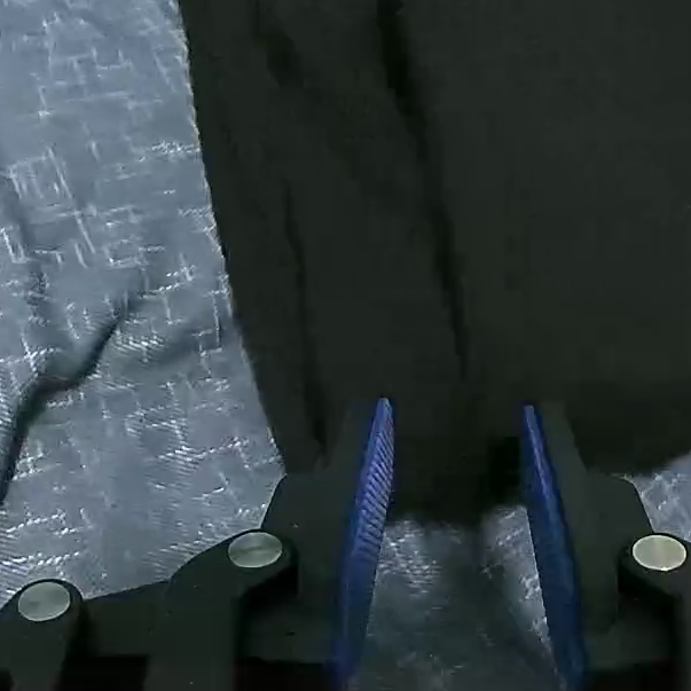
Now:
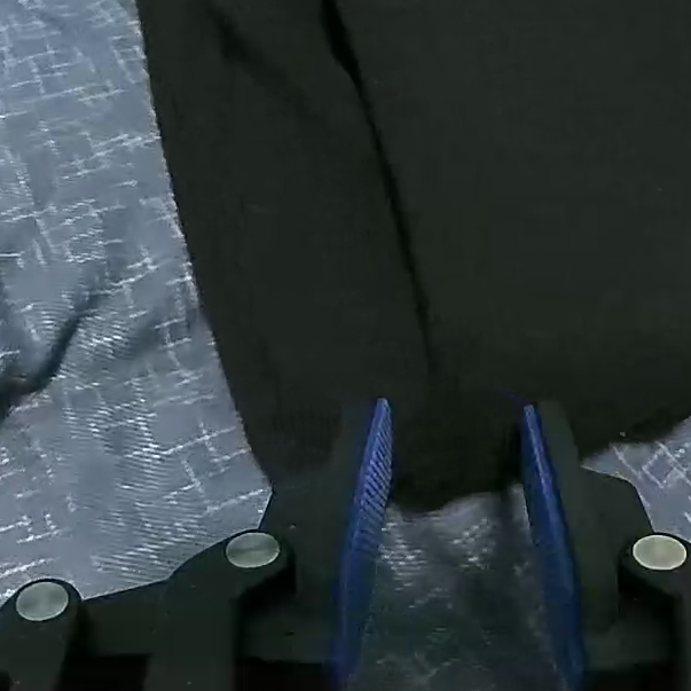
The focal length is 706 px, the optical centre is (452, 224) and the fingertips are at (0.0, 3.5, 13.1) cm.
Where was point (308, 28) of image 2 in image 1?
[365, 56]
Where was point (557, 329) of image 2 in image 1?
[580, 366]
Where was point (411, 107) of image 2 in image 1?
[459, 150]
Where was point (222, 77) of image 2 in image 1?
[272, 95]
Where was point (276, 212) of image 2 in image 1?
[319, 236]
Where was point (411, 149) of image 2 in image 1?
[460, 184]
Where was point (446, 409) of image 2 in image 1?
[472, 426]
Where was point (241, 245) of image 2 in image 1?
[283, 262]
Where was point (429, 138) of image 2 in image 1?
[473, 181]
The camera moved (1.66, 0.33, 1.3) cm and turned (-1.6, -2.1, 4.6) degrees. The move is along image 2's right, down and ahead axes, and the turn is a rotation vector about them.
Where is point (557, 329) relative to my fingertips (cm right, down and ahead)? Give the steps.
Match in image 1: (580, 366)
Lens distortion: small
With the camera's turn undone = (580, 366) rotated by (1.6, 2.1, -4.6) degrees = (616, 335)
Parallax in x = 616 - 557 = 59 px
Pixels from centre = 616 - 452 = 164 px
Depth = (focal length · move right - pixels from centre · move ahead) / parallax = (706 · 1.66 - 164 · 1.3) / 59 = (1171.96 - 213.2) / 59 = 958.76 / 59 = 16.3 cm
Right of the camera = (x - centre x) · depth / focal length = (557 - 452) · 16.3 / 706 = 2.4 cm
Down from the camera = (y - centre y) · depth / focal length = (329 - 224) · 16.3 / 706 = 2.4 cm
Offset = (right, down, depth) - fingertips = (2.4, 2.4, 16.3) - (0.0, 3.5, 13.1) = (2.4, -1.1, 3.2) cm
Between the fingers? no
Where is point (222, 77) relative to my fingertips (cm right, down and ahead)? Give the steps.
Match in image 1: (272, 95)
Lens distortion: too large to triangulate
Depth ≈ 20.3 cm
Right of the camera ≈ -7.0 cm
Down from the camera ≈ -4.5 cm
Offset = (right, down, depth) - fingertips = (-7.0, -4.5, 20.3) - (0.0, 3.5, 13.1) = (-7.0, -8.0, 7.2) cm
Between the fingers? no
